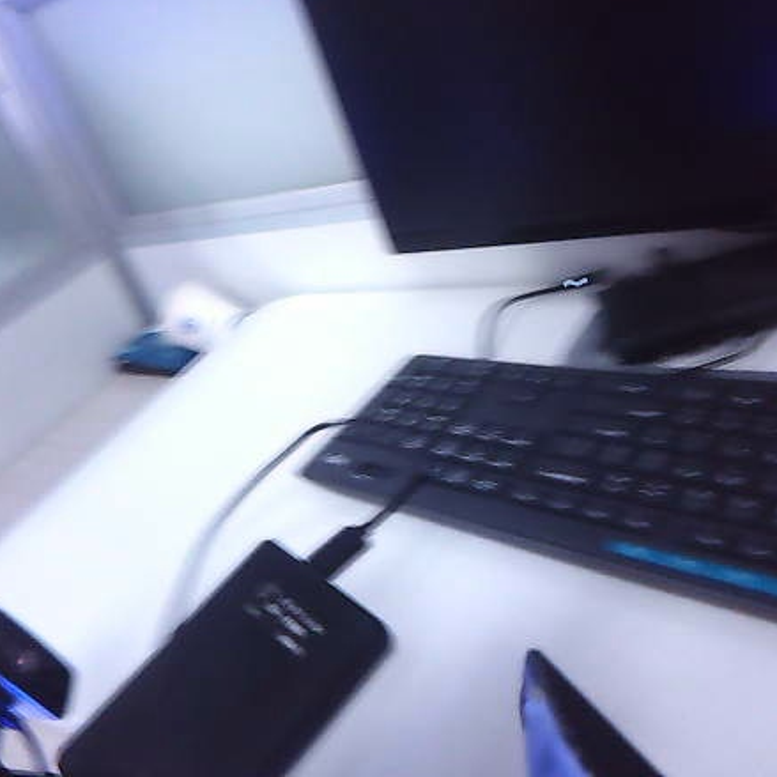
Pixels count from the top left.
would 60 cm of forward travel leave the gripper short of the keyboard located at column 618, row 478
A) Yes
B) No
B
Tell me the sideways offset of the keyboard relative to the end effector.
A) left by 16 cm
B) right by 16 cm
B
Looking down the gripper's axis, how far ahead of the tips is the portable hard drive?
A) 13 cm
B) 34 cm
C) 8 cm
D) 21 cm
A
Gripper vs the portable hard drive in the camera picture: move up or move down to point straight at it?
A) down
B) up
A
